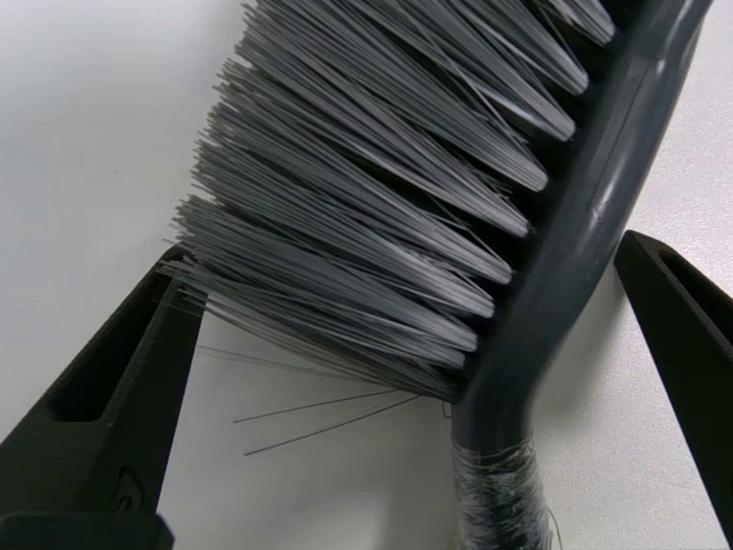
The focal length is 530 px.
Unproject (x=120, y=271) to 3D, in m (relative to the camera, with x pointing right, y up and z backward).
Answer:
(-0.063, 0.001, -0.136)

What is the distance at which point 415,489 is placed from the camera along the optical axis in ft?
0.44

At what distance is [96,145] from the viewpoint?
0.441ft

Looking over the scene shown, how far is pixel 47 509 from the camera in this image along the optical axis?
0.203 ft

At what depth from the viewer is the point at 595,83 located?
80mm

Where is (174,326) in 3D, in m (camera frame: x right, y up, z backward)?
(-0.036, -0.010, -0.099)

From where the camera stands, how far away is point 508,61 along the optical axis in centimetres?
7.9

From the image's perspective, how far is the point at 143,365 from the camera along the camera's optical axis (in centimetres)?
8.5

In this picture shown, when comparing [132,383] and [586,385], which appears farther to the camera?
[586,385]

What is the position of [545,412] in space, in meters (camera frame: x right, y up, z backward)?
(0.045, -0.034, -0.130)

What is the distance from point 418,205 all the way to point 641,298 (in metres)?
0.06

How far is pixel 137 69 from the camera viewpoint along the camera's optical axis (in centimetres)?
13.2

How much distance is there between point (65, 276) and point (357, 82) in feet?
0.33

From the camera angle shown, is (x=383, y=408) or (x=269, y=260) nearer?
(x=269, y=260)

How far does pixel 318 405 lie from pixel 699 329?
8.7 centimetres

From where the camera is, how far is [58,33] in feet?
0.44

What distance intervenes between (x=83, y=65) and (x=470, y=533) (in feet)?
0.46

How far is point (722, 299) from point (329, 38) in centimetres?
8.1

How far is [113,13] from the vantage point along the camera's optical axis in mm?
132

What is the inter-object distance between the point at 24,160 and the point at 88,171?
1.7 cm

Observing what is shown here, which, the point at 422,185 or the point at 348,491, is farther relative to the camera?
the point at 348,491
